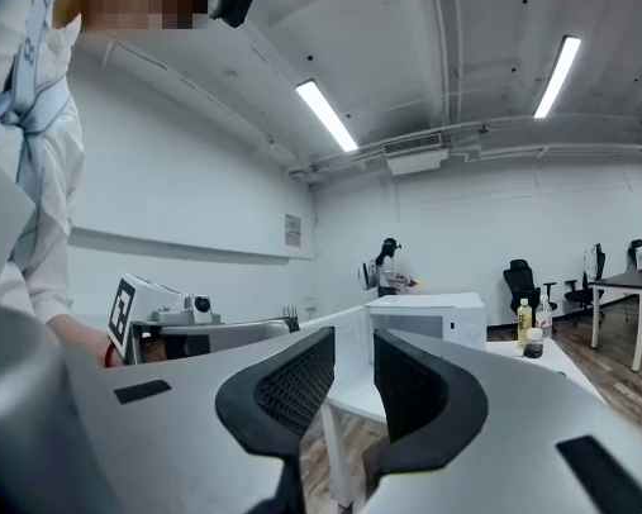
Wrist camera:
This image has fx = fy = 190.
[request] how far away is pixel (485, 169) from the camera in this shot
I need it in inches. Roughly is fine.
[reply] 88
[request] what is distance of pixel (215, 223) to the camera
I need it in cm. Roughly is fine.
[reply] 220
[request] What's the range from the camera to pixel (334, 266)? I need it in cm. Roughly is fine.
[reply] 361
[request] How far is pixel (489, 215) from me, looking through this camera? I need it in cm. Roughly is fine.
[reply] 224
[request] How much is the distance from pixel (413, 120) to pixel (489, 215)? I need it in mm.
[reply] 1940
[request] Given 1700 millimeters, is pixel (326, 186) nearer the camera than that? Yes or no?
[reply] No
